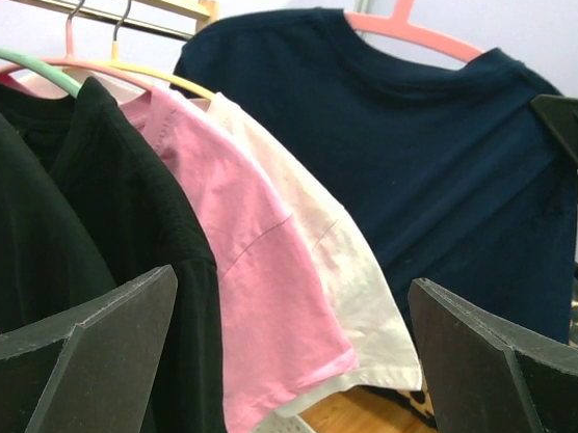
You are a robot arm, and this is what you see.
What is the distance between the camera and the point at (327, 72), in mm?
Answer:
434 mm
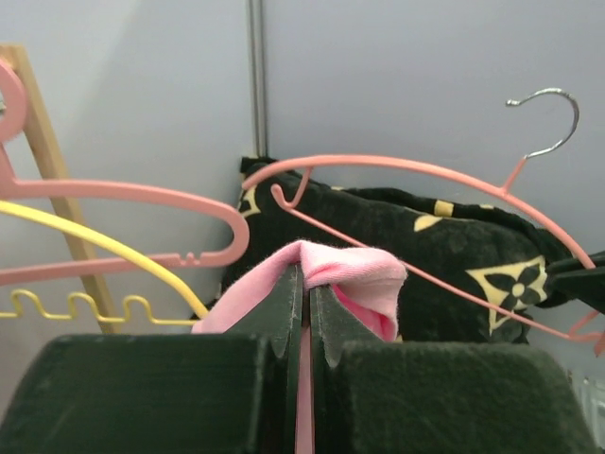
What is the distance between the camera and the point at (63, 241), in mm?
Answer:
575 mm
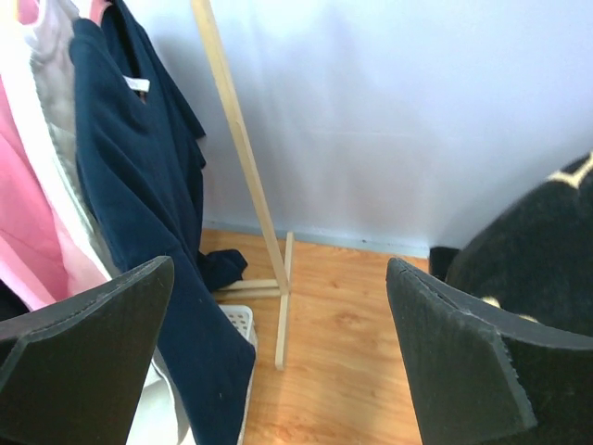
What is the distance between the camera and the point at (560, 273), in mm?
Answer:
309 mm
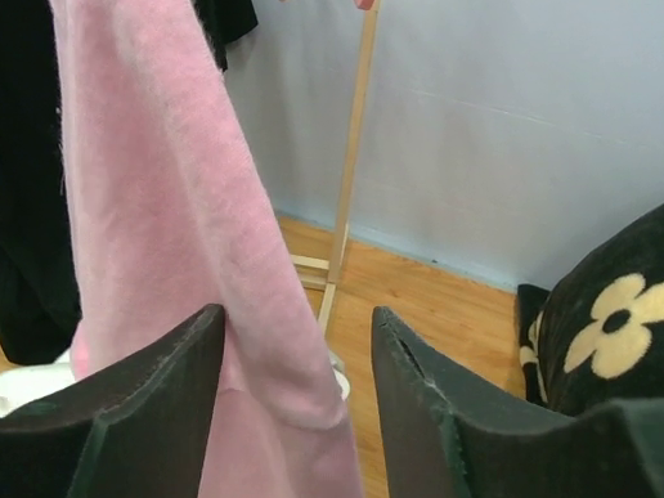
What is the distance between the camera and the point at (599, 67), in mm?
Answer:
572 mm
